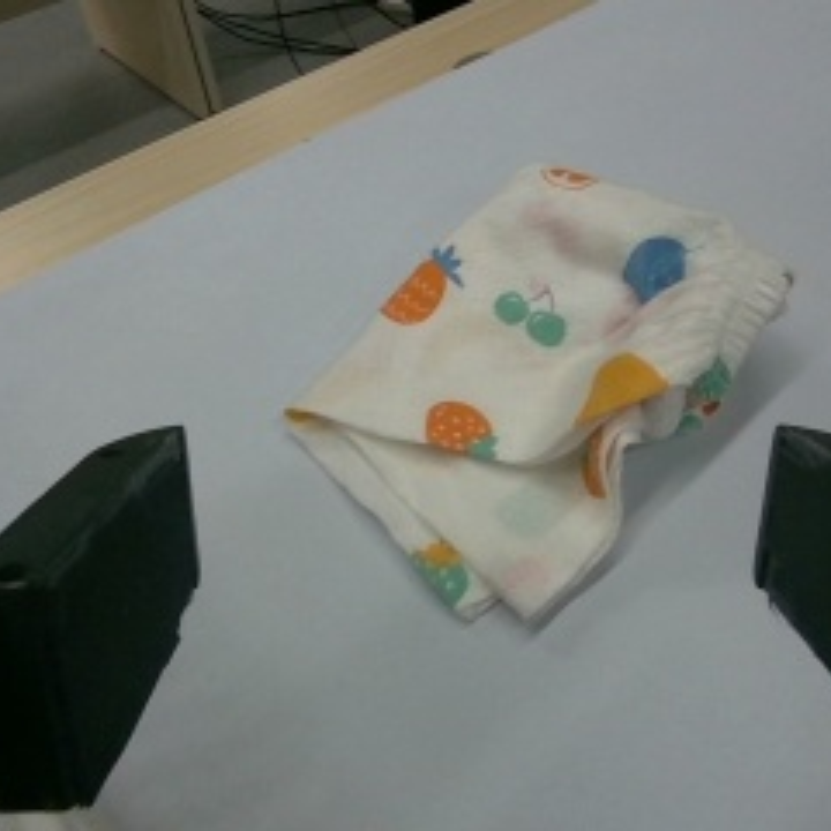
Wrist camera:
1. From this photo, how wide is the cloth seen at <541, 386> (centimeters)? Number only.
16.2
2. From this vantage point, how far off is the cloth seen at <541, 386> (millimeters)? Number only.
276
